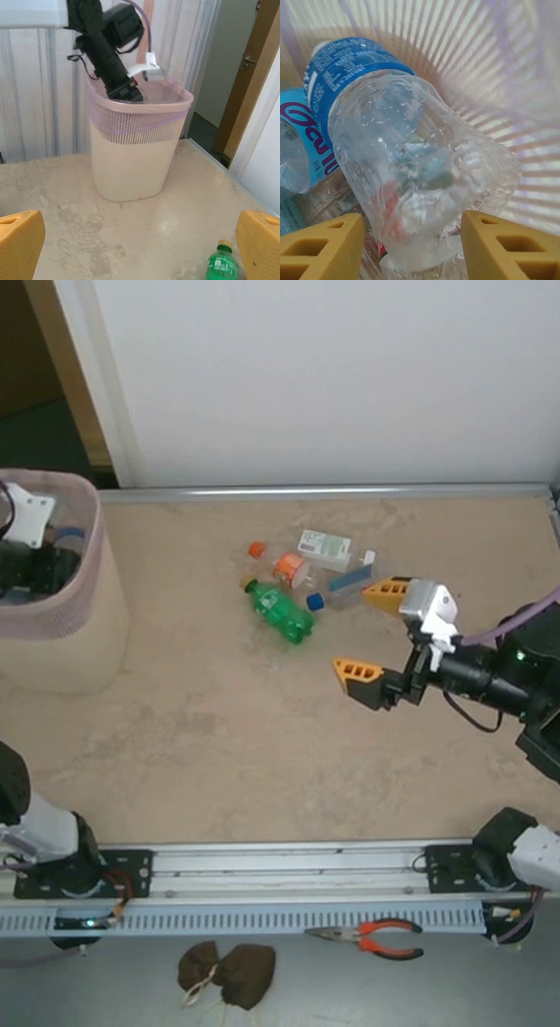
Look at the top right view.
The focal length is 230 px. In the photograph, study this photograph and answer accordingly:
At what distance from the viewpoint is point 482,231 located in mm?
74

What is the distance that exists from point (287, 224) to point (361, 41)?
0.435 feet

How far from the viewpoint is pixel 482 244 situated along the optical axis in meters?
0.07

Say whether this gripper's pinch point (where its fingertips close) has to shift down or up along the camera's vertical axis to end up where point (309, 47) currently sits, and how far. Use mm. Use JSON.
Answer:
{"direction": "up", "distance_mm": 107}

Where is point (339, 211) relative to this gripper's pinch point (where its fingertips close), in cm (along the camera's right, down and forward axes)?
(-5.8, 2.2, 8.0)

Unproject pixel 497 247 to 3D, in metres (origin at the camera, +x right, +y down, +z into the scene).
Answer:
(0.022, 0.030, 0.065)

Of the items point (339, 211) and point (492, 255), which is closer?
point (492, 255)

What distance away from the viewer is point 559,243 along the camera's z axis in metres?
0.07

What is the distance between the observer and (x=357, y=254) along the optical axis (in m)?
0.08

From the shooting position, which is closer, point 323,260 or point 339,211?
point 323,260

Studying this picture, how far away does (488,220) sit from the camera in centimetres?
8.2

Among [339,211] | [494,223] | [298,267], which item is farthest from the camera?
[339,211]

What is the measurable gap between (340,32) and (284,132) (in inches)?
3.33

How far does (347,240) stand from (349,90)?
0.223 feet

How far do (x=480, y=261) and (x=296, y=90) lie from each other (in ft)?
0.50

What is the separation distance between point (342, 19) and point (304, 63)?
0.200 feet

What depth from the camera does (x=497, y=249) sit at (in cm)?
6.3

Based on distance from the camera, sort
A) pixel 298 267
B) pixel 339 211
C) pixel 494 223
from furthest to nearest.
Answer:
pixel 339 211, pixel 494 223, pixel 298 267

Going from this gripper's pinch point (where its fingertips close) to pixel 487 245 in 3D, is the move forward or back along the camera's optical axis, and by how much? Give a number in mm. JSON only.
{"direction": "back", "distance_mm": 28}

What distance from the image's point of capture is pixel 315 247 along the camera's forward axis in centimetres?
7.1

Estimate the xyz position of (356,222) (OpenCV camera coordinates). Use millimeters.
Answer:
(-24, 31, 84)

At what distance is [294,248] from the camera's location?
6.7cm

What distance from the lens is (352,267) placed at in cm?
7.8

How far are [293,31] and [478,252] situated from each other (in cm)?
17.7

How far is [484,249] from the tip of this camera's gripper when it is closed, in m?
0.04

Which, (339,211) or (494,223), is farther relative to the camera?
(339,211)

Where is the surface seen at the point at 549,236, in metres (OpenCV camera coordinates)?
(0.039, 0.029, 0.070)
